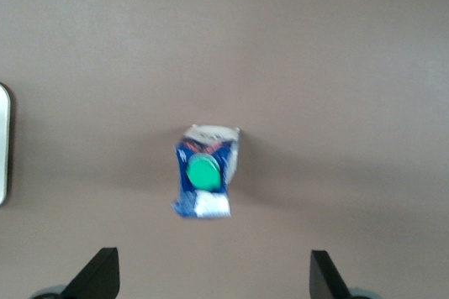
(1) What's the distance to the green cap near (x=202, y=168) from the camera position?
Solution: I'd say 32.7 cm.
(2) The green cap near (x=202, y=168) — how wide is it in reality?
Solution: I'd say 3.3 cm.
